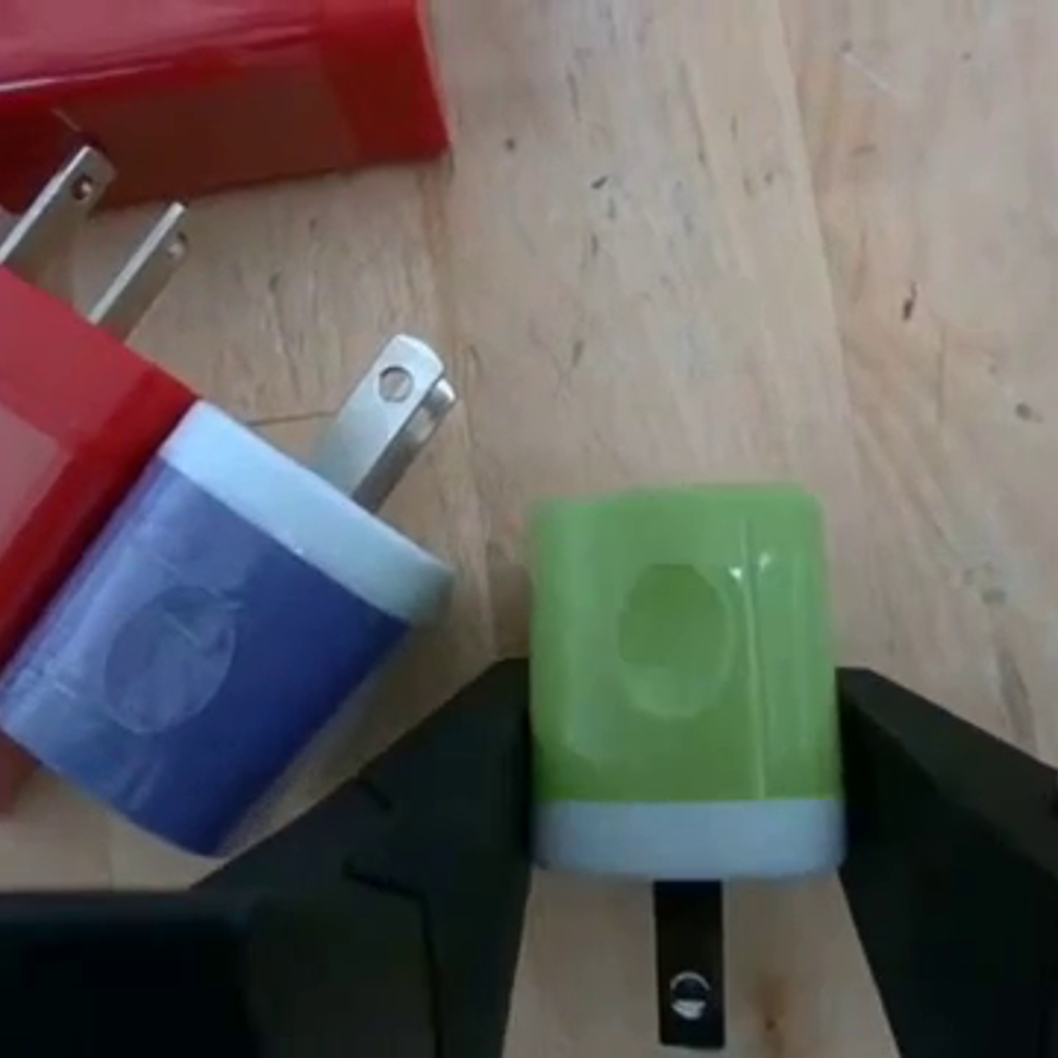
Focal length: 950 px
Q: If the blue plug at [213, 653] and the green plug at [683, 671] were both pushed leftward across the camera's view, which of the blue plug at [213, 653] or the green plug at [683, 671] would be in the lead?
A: The blue plug.
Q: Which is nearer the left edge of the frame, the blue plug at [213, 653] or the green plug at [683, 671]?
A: The blue plug.
